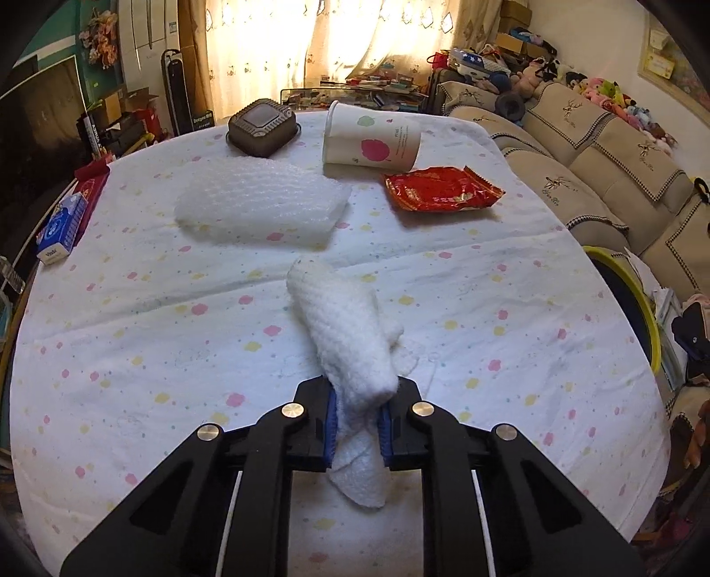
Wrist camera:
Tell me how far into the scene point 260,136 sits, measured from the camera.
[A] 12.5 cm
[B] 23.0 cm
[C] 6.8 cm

B

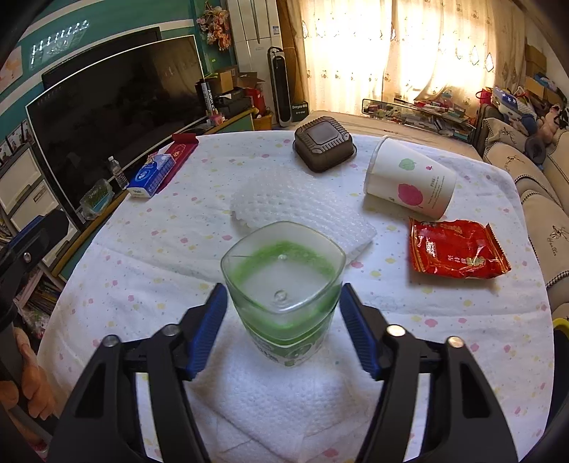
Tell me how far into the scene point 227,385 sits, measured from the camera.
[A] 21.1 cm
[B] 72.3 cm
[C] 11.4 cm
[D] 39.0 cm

C

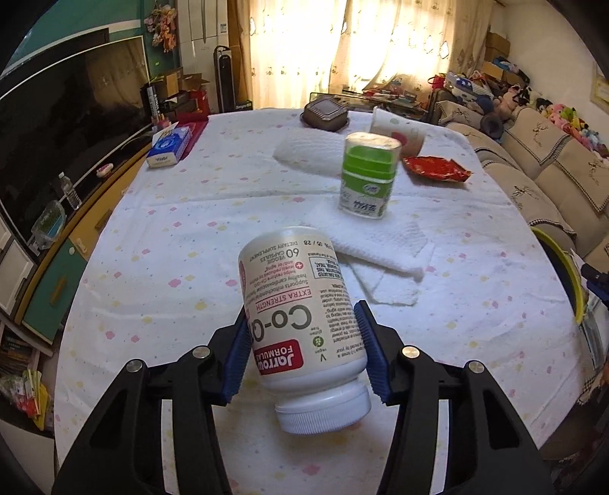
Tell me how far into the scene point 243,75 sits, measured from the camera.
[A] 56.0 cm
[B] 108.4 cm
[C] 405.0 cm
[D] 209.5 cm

D

